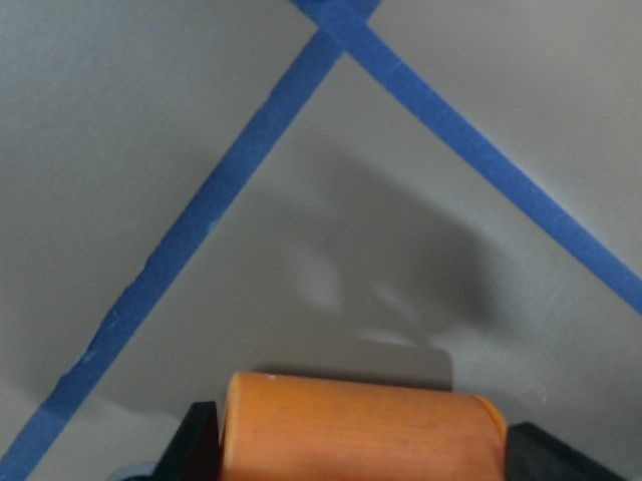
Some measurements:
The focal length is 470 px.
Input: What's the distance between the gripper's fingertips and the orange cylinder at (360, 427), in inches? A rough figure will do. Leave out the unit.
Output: 1
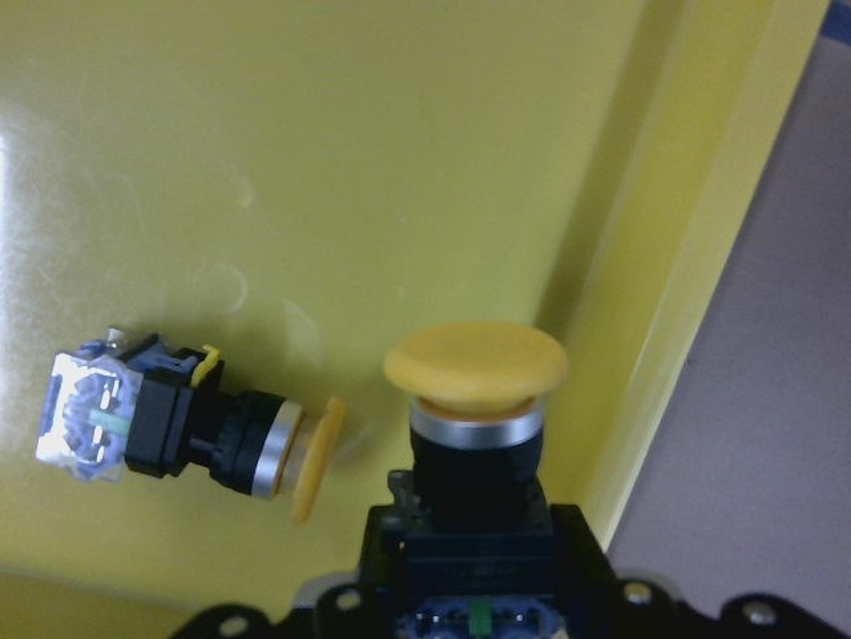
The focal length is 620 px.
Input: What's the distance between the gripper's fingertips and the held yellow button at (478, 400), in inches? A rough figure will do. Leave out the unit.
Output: 2
